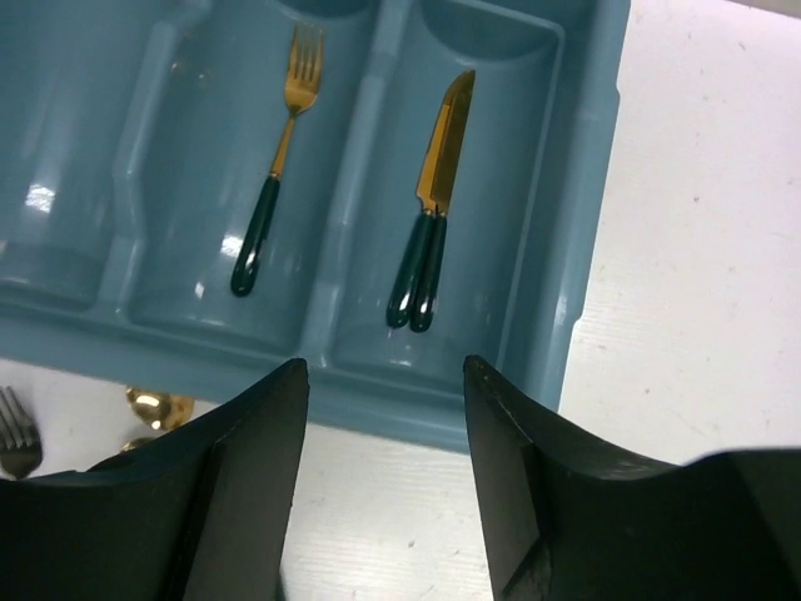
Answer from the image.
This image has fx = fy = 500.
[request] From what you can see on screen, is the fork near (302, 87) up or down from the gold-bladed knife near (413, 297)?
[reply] Up.
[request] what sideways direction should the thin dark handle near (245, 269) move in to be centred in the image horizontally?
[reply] Right.
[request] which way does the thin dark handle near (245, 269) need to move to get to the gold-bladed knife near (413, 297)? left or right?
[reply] Right.
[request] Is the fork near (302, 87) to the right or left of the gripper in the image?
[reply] Left.
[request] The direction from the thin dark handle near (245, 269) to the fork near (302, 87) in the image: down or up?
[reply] Up.
